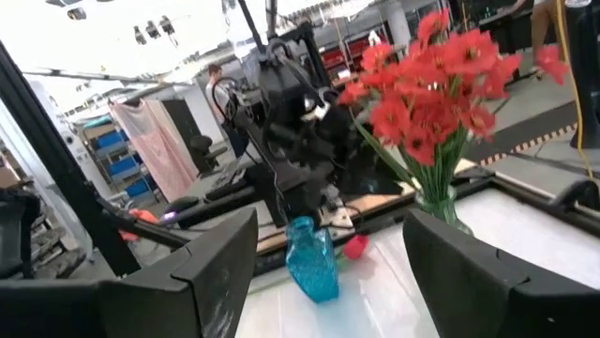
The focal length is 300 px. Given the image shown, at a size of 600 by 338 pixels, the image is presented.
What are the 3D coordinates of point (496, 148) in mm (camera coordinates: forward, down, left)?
(2782, -200, -1782)

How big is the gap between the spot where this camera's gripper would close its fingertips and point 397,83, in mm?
208

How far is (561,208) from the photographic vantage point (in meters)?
0.445

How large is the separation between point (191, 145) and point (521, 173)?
4.299 meters

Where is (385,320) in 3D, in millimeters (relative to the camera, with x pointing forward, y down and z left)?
(402, 200, -109)

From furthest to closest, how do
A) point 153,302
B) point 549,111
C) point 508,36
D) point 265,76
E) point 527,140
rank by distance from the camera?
point 508,36 > point 549,111 > point 527,140 > point 265,76 > point 153,302

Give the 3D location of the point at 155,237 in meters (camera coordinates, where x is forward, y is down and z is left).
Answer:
(0.577, 0.127, 0.285)

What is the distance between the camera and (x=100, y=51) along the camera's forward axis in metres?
4.345

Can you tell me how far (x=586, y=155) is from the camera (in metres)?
2.143

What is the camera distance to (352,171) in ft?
1.279

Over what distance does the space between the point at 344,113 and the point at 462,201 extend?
36.6cm

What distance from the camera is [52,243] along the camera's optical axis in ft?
11.629

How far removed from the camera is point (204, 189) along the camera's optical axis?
1.152 m

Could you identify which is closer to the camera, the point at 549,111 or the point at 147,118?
the point at 549,111

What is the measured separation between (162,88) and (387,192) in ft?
17.023

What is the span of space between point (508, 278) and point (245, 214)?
0.232 ft

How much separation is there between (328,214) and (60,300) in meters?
0.661

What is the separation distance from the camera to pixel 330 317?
441 mm

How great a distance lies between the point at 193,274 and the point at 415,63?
0.264m

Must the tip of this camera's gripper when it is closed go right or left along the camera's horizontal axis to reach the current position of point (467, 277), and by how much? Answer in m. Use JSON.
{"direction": "right", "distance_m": 0.028}

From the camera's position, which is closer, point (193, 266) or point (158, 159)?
point (193, 266)

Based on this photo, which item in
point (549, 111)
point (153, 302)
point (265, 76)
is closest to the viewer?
point (153, 302)

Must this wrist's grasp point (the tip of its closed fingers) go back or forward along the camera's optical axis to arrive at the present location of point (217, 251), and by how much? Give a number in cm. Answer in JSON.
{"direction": "back", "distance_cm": 3.8}

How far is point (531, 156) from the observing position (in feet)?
7.925

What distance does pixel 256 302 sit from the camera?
0.536 metres

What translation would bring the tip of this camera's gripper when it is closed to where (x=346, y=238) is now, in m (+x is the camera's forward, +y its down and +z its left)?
(0.492, 0.117, -0.074)

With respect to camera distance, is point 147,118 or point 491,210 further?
point 147,118
